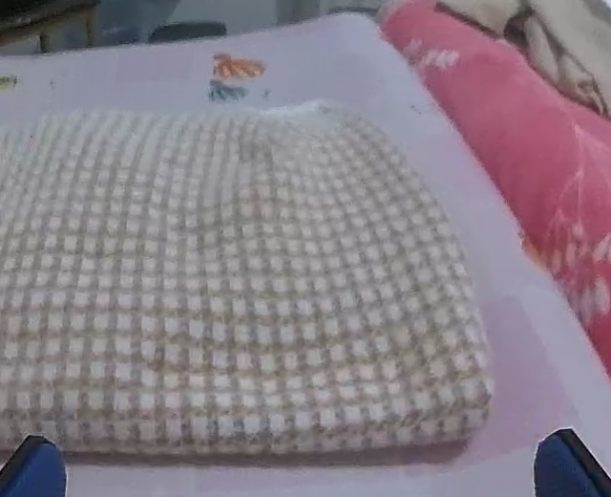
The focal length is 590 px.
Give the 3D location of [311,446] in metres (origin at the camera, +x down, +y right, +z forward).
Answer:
(0.074, 0.002, 0.211)

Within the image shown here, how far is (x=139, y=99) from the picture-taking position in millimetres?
524

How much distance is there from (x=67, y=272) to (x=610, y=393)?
257 millimetres

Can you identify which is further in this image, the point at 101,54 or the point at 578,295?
the point at 101,54

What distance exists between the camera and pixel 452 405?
0.692 ft

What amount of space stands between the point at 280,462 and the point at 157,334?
0.240 feet

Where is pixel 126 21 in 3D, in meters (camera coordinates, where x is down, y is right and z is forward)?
(-0.671, -0.521, 1.579)

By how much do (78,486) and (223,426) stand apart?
63mm

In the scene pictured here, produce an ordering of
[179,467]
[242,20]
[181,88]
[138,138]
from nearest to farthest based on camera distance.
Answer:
[179,467]
[138,138]
[181,88]
[242,20]

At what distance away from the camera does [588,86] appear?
0.45 m

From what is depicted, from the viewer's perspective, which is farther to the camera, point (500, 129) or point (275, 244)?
point (500, 129)

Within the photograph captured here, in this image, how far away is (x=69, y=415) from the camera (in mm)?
203

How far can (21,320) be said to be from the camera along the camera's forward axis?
234mm

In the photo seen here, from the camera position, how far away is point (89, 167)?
0.33 meters

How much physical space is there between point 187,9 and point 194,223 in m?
1.50

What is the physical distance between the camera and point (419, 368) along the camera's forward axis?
22.5cm

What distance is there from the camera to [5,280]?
251mm

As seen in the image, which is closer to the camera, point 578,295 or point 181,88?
point 578,295

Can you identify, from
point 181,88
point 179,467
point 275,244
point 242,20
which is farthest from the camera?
point 242,20

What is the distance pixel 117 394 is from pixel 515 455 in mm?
157

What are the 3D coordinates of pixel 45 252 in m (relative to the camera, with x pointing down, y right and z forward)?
(0.001, -0.126, 0.266)

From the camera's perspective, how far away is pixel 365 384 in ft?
0.73

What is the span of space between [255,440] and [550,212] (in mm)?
247
